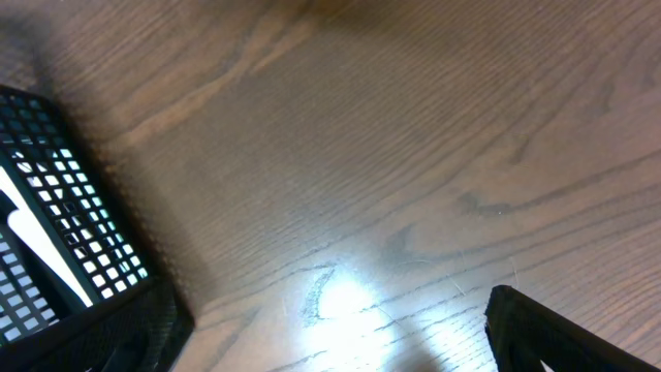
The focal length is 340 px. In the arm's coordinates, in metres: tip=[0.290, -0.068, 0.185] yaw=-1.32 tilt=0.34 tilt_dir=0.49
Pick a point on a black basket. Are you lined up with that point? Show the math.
Black basket: pixel (95, 316)
Where the gripper would land: (348, 202)
Offset right in the image ~ -0.048 m
Offset up in the image ~ 0.008 m (as if seen from straight overhead; perspective puts the point's pixel below the landing spot)
Image right, in the arm's axes = (cos(yaw), sin(yaw)) = (cos(-1.32), sin(-1.32)) = (0.248, -0.969)
Image up, in the arm's axes = (-sin(yaw), cos(yaw)) = (0.969, 0.248)
Move = offset right * image right + offset up * image up = -0.048 * (0.248, -0.969) + 0.008 * (0.969, 0.248) = (-0.004, 0.048) m
New position = tip + move = (0.290, -0.068) + (-0.004, 0.048) = (0.286, -0.020) m
Distance to move = sqrt((-0.004)**2 + 0.048**2) = 0.048 m
Lined up (within 0.02 m)? 0.048 >= 0.02, so no
